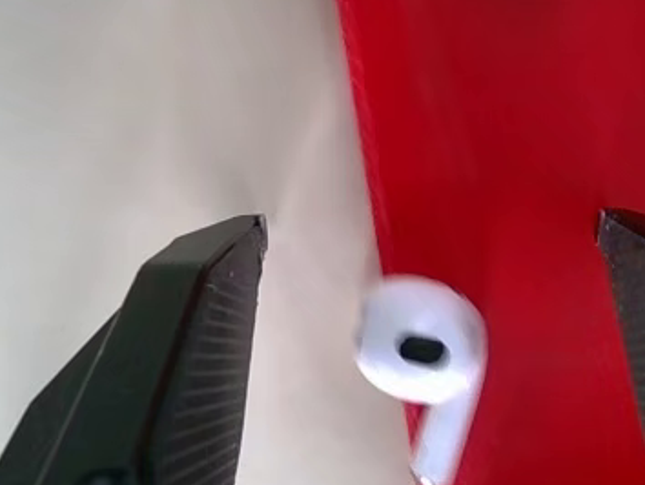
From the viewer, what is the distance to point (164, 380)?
0.066 meters

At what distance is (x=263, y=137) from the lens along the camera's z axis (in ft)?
0.364

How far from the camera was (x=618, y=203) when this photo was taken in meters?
0.099

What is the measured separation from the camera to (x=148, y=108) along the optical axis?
112 millimetres

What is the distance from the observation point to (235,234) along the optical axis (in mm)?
87

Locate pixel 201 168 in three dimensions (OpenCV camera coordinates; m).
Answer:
(-0.018, -0.011, 0.113)

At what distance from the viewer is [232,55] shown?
0.357 ft

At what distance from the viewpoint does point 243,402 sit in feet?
0.287

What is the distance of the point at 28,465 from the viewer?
0.214ft

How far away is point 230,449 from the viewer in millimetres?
81

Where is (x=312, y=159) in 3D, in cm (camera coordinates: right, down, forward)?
(-0.1, -1.3, 11.0)
